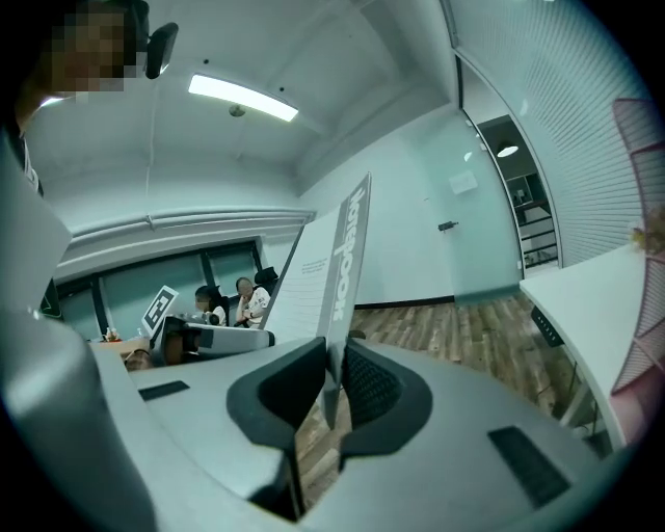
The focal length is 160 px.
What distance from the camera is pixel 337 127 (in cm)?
215.2

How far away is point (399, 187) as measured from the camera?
5.908 feet

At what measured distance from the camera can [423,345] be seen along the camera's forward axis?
1.231 metres

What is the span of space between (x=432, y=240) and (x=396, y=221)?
517 mm

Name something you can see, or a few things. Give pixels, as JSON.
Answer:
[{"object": "notebook", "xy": [329, 274]}]

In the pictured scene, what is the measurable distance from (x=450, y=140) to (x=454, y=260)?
4.564 feet

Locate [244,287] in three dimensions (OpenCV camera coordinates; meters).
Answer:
(-0.914, 0.244, 1.482)

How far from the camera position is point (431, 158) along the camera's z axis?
4.771ft

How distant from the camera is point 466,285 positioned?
5.022ft

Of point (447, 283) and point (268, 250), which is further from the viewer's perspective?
point (268, 250)

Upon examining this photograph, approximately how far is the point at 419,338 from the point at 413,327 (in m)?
0.211

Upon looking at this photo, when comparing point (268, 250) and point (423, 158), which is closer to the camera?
point (423, 158)

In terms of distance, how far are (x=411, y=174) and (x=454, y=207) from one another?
0.647 metres

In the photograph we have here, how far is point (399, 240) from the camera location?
1.968 m

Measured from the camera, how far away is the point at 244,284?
1.486 metres

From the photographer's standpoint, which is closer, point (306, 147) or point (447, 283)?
point (447, 283)

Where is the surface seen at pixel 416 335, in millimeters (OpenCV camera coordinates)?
(845, 734, 1423)

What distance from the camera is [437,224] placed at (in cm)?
160.9
